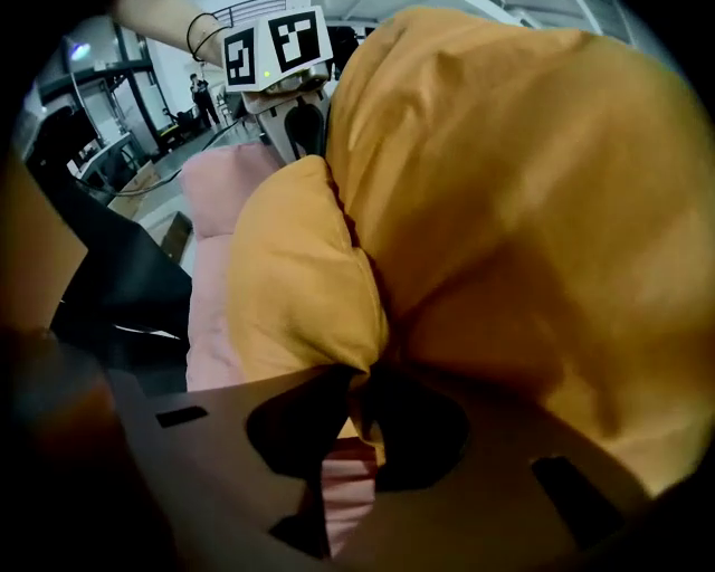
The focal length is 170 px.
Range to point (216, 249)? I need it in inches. Depth: 10.7 in.
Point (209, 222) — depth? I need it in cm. Estimated at 25.6 cm.
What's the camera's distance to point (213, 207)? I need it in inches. About 9.4 in from the camera.
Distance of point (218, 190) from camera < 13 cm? No.
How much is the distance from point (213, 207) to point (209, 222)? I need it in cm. 3.8 cm
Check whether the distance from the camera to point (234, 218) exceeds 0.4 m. No.
